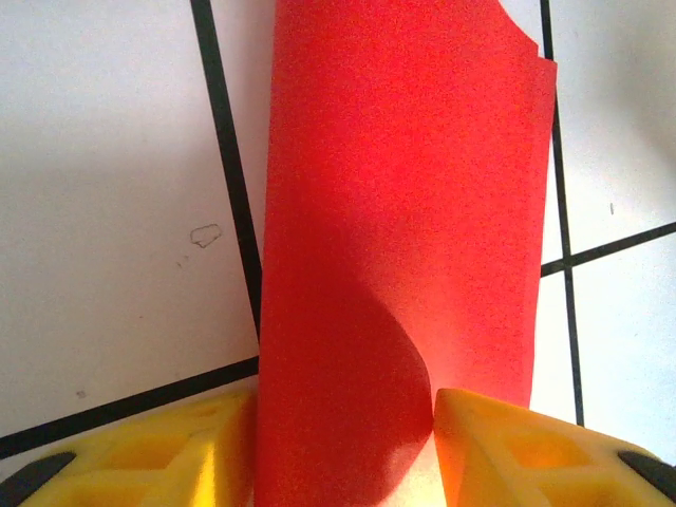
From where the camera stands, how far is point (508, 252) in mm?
118

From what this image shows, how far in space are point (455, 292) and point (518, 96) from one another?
58mm

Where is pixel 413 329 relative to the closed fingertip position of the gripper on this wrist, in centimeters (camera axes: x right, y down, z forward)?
(1.7, -1.7, 0.6)

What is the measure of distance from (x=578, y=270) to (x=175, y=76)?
13.0 cm

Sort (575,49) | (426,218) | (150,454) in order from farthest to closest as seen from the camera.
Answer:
(575,49), (426,218), (150,454)

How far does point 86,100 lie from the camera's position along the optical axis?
0.247 ft

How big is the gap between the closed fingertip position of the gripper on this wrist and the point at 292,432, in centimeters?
1.3

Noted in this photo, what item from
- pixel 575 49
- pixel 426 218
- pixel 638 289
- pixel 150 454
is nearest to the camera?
pixel 150 454

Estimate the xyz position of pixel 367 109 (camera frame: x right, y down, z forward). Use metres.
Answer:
(0.007, -0.032, 0.090)

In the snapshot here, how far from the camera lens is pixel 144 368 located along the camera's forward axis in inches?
3.25

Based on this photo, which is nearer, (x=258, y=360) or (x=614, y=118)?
(x=258, y=360)

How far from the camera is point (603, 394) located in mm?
147

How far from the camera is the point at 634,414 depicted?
0.155 meters

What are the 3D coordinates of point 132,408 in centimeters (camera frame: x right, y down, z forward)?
(-4.0, 3.0, 8.2)

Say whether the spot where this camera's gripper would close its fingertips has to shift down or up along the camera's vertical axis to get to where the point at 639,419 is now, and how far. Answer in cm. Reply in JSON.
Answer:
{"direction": "down", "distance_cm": 2.8}

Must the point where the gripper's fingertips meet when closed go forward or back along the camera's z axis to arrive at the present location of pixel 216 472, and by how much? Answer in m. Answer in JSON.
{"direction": "back", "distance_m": 0.025}

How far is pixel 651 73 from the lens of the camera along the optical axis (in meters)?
0.146

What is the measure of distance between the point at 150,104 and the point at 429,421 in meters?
0.094

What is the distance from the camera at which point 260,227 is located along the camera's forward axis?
0.091 m

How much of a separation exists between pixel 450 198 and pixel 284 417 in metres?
0.065

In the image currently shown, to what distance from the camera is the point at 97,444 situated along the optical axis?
0.218ft

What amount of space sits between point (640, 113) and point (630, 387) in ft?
0.325

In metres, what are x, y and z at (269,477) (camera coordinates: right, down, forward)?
(-0.014, 0.046, 0.086)

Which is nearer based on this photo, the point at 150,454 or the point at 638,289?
the point at 150,454

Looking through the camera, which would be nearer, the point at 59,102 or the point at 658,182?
the point at 59,102

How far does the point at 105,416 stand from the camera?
3.15 inches
